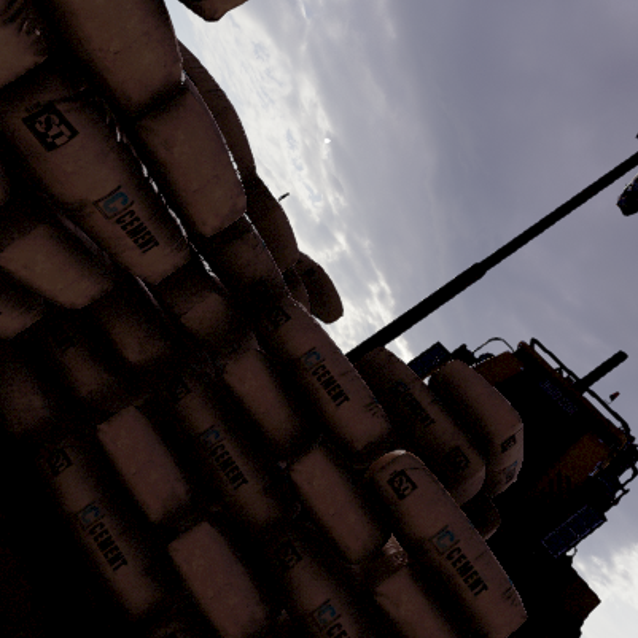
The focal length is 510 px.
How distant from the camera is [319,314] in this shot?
3.34 meters

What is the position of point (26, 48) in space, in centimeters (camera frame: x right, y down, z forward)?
(-44, -40, 87)

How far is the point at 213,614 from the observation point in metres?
1.34

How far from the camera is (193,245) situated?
5.55 feet

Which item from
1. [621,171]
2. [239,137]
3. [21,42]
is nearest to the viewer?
[21,42]

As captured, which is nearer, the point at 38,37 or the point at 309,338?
the point at 38,37

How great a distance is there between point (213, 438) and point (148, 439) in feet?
0.62

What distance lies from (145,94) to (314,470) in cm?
103

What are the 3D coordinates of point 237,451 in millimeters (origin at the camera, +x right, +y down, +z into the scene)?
(-252, 415, 1552)

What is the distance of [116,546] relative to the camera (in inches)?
56.7

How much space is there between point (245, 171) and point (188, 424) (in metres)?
1.02

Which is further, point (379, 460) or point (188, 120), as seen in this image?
point (379, 460)

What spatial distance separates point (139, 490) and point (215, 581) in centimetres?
35

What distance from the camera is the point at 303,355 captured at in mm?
1639

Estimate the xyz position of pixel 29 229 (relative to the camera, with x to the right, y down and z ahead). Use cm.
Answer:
(-61, -18, 114)

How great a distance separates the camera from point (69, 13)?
2.86 feet

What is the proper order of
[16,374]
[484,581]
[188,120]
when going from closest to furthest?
1. [188,120]
2. [484,581]
3. [16,374]

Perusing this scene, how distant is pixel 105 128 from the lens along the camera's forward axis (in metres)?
1.06

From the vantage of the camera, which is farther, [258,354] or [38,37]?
[258,354]

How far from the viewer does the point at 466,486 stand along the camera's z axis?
1628 millimetres

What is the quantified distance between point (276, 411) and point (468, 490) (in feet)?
2.37

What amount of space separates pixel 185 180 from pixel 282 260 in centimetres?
110

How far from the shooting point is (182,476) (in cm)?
149
